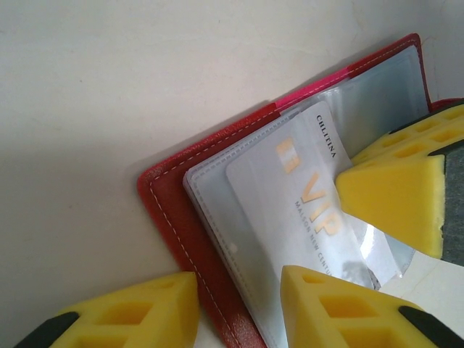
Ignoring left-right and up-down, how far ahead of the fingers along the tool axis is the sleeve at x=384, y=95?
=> About 2.8in
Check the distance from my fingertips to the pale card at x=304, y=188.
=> About 1.6in
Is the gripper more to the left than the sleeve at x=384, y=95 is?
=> Yep
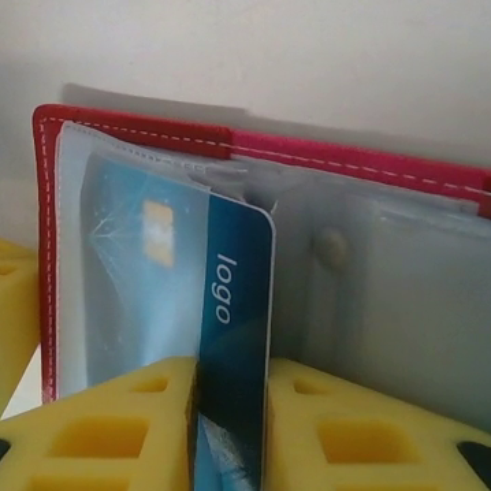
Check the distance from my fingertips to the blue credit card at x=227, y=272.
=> About 0.9in
